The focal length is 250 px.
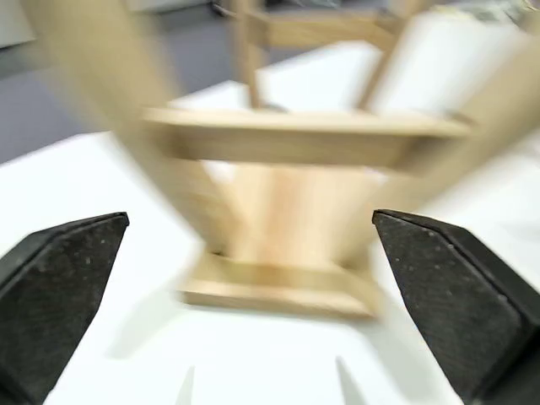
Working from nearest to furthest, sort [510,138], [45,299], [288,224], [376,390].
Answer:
[45,299] < [510,138] < [376,390] < [288,224]

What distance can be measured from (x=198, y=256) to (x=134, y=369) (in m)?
0.09

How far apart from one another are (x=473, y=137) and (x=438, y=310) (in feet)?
0.20

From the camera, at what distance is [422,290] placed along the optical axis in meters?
0.07

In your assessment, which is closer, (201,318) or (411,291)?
(411,291)

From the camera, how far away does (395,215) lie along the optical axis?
3.44 inches

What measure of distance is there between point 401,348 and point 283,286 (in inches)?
3.33

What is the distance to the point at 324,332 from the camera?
17.6 cm

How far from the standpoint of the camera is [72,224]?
0.07m

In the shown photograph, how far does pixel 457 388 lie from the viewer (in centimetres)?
6.1

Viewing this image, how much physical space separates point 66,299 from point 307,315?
0.499ft

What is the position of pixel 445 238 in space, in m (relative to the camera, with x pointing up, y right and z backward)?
(-0.006, 0.045, -0.064)

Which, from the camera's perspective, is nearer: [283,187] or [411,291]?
[411,291]

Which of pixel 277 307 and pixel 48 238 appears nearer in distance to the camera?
pixel 48 238

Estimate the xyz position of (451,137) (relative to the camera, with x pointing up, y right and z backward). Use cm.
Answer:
(2.7, 6.6, -9.2)

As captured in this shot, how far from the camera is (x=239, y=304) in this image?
0.19m

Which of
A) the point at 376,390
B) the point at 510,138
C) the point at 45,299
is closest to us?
the point at 45,299

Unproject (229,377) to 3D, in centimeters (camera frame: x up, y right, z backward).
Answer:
(-10.5, -2.4, -16.4)

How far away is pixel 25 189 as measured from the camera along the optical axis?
32.5 cm

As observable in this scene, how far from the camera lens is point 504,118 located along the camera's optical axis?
0.08 meters

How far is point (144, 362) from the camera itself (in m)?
0.17

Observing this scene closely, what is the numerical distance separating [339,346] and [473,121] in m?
0.15

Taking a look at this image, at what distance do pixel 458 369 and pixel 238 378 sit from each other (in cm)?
13.9
